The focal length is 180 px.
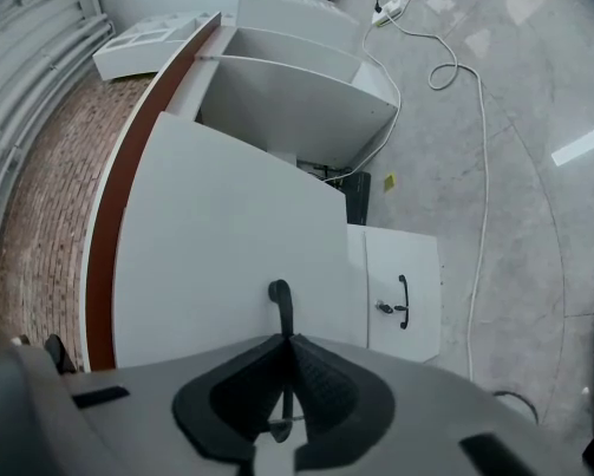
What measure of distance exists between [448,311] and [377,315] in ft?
0.802

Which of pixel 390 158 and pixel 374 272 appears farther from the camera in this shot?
pixel 390 158

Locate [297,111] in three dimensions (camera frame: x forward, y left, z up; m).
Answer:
(0.598, -0.005, 0.477)

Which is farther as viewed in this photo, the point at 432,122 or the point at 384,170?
the point at 384,170

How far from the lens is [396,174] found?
587mm

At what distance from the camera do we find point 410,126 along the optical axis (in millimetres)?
514

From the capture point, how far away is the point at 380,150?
664 mm

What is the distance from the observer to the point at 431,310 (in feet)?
1.216

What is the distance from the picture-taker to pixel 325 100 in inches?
21.72

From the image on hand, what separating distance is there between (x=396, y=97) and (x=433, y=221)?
50.8 centimetres

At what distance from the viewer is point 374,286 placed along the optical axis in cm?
33.1

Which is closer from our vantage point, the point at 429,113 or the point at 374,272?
the point at 374,272

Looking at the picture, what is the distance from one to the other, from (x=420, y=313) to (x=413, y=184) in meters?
0.391

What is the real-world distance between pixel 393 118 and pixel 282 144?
47.9 centimetres

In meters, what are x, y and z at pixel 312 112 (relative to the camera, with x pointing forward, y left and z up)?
(0.603, -0.062, 0.475)

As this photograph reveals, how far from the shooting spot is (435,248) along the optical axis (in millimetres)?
421

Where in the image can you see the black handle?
(281, 301)

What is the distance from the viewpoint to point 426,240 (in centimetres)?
41.6
